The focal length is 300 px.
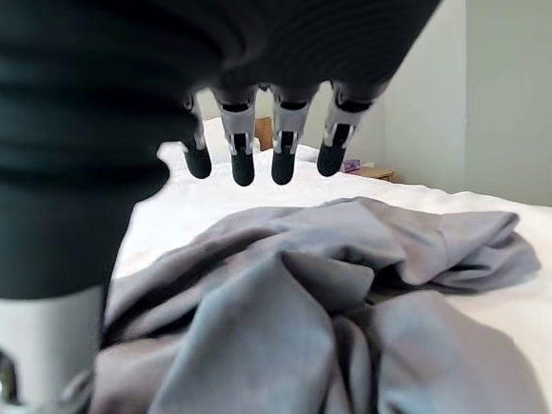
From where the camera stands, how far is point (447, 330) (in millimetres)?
98

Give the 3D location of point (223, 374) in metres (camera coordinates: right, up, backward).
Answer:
(-0.014, -0.044, -0.077)

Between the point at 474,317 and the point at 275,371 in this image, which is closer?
the point at 275,371

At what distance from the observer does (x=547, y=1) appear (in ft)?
2.855

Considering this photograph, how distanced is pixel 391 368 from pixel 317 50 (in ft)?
0.292

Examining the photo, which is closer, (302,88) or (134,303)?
(302,88)

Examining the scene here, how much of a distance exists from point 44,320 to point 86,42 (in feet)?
0.158

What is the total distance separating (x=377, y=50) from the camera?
78 mm

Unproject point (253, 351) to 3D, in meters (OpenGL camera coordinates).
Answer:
(-0.006, -0.040, -0.081)

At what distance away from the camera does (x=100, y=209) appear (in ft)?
0.167

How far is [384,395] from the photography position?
83mm

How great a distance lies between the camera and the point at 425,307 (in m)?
0.105

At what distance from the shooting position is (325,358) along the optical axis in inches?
3.23

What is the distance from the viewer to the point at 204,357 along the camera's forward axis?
0.078 meters

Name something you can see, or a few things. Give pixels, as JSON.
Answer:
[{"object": "grey garment", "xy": [327, 322]}]

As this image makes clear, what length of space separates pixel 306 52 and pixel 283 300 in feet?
0.226

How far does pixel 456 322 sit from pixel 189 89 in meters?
0.107

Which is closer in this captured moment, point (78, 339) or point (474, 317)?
point (78, 339)
